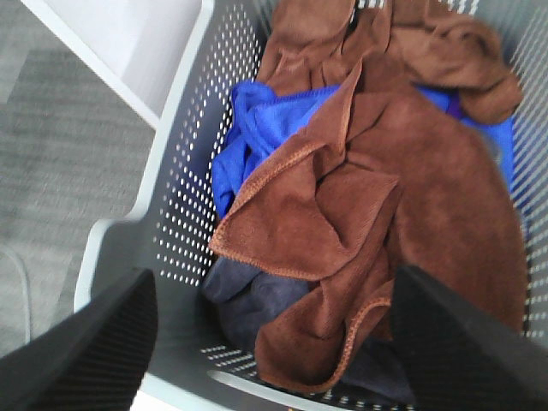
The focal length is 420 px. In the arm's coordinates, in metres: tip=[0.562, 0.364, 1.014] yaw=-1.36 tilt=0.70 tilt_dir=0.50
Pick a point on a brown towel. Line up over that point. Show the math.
Brown towel: at (360, 206)
Where the gripper would land: (325, 311)
Offset right in the image ~ 0.025 m
Offset up in the image ~ 0.067 m
Image right, in the arm's axes = (cos(yaw), sin(yaw)) = (cos(-1.36), sin(-1.36)) = (0.209, -0.978)
Image up, in the arm's axes = (-sin(yaw), cos(yaw)) = (0.978, 0.209)
Move = offset right * image right + offset up * image up = 0.025 * (0.209, -0.978) + 0.067 * (0.978, 0.209) = (0.071, -0.010) m
Target = tip + move = (0.562, 0.364) + (0.071, -0.010) = (0.633, 0.354) m
Distance to move = sqrt(0.071**2 + (-0.010)**2) = 0.072 m
Lined up before the move (within 0.02 m)? 0.072 >= 0.02, so no
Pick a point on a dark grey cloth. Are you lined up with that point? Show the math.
Dark grey cloth: at (249, 300)
Where the gripper would land: (325, 311)
Offset right in the image ~ -0.066 m
Offset up in the image ~ 0.009 m
Image right, in the arm's axes = (cos(yaw), sin(yaw)) = (cos(-1.36), sin(-1.36)) = (0.209, -0.978)
Image up, in the arm's axes = (-sin(yaw), cos(yaw)) = (0.978, 0.209)
Move = offset right * image right + offset up * image up = -0.066 * (0.209, -0.978) + 0.009 * (0.978, 0.209) = (-0.005, 0.066) m
Target = tip + move = (0.562, 0.364) + (-0.005, 0.066) = (0.557, 0.430) m
Distance to move = sqrt((-0.005)**2 + 0.066**2) = 0.066 m
Lined up (within 0.02 m)? 0.066 >= 0.02, so no
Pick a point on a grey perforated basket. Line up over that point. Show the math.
Grey perforated basket: at (184, 197)
Where the gripper would land: (325, 311)
Offset right in the image ~ -0.113 m
Offset up in the image ~ 0.088 m
Image right, in the arm's axes = (cos(yaw), sin(yaw)) = (cos(-1.36), sin(-1.36)) = (0.209, -0.978)
Image up, in the arm's axes = (-sin(yaw), cos(yaw)) = (0.978, 0.209)
Move = offset right * image right + offset up * image up = -0.113 * (0.209, -0.978) + 0.088 * (0.978, 0.209) = (0.062, 0.129) m
Target = tip + move = (0.562, 0.364) + (0.062, 0.129) = (0.624, 0.493) m
Distance to move = sqrt(0.062**2 + 0.129**2) = 0.143 m
Lined up before the move (within 0.02 m)? 0.143 >= 0.02, so no
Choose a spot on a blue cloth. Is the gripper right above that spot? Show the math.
Blue cloth: at (258, 120)
Where the gripper would land: (325, 311)
Offset right in the image ~ -0.058 m
Offset up in the image ~ 0.160 m
Image right, in the arm's axes = (cos(yaw), sin(yaw)) = (cos(-1.36), sin(-1.36)) = (0.209, -0.978)
Image up, in the arm's axes = (-sin(yaw), cos(yaw)) = (0.978, 0.209)
Move = offset right * image right + offset up * image up = -0.058 * (0.209, -0.978) + 0.160 * (0.978, 0.209) = (0.144, 0.090) m
Target = tip + move = (0.562, 0.364) + (0.144, 0.090) = (0.706, 0.454) m
Distance to move = sqrt(0.144**2 + 0.090**2) = 0.170 m
Lined up (within 0.02 m)? 0.170 >= 0.02, so no
